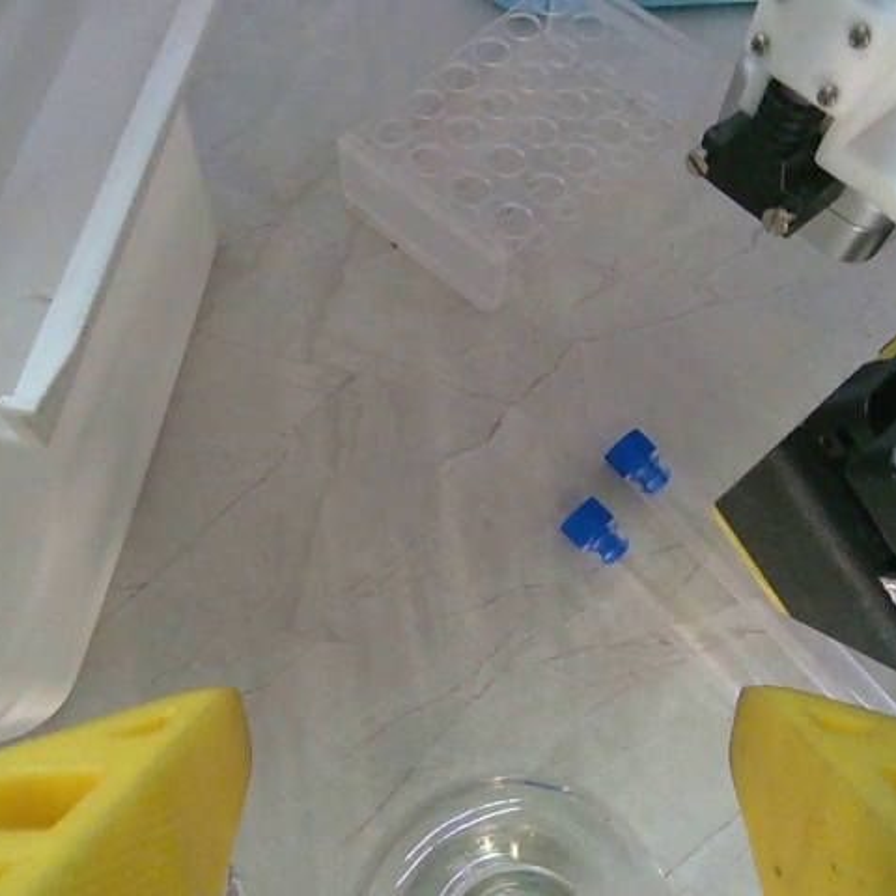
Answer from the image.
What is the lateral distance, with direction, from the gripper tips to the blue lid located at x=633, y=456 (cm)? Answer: 5.0 cm to the right or so.
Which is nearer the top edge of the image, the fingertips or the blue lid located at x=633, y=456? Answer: The blue lid located at x=633, y=456 is closer to the top edge than the fingertips.
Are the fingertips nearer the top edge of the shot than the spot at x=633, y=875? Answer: Yes.
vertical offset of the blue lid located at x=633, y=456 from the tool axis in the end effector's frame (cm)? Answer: Shift 3.7 cm down.
